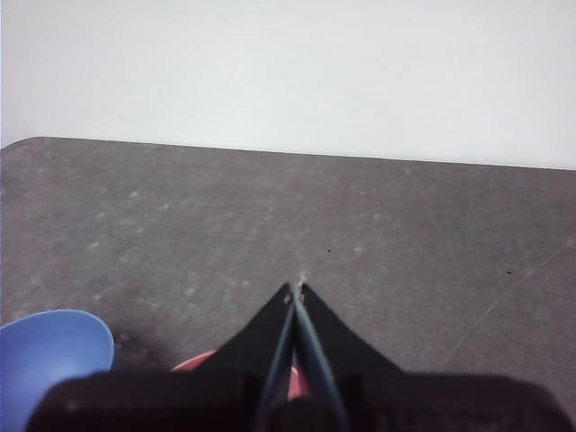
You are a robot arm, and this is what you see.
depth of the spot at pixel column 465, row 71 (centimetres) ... 68.0
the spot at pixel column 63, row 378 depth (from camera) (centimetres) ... 40.6
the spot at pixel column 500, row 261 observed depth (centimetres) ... 53.0
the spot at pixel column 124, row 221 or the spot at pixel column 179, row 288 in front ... spot at pixel column 179, row 288
